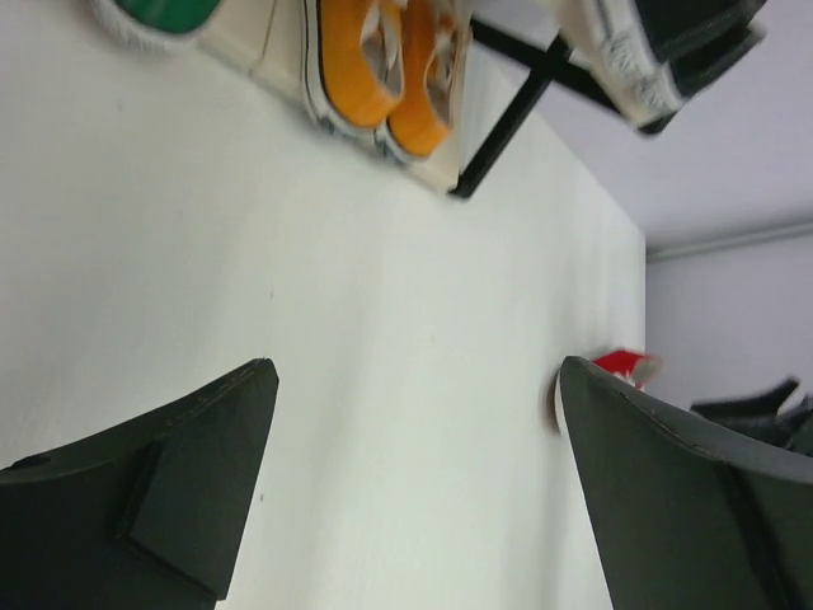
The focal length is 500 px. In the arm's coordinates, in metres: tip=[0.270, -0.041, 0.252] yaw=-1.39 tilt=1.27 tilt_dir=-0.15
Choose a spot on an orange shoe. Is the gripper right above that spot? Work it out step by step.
Orange shoe: pixel (351, 47)
Where the gripper would land: (149, 402)
Offset right in the picture ~ 0.079 m
Offset up in the picture ~ 0.262 m
Picture right, in the arm's axes = (cos(yaw), sin(yaw)) = (cos(-1.39), sin(-1.39)) = (0.180, -0.984)
Picture up, in the arm's axes = (-sin(yaw), cos(yaw)) = (0.984, 0.180)
Move = offset right * picture right + offset up * picture up = 0.079 * (0.180, -0.984) + 0.262 * (0.984, 0.180) = (0.272, -0.031) m
Goal = tip + move = (0.270, -0.041) + (0.272, -0.031) = (0.542, -0.072) m
Length of the move = sqrt(0.272**2 + (-0.031)**2) = 0.274 m
Lined up (within 0.02 m)? 0.274 >= 0.02, so no
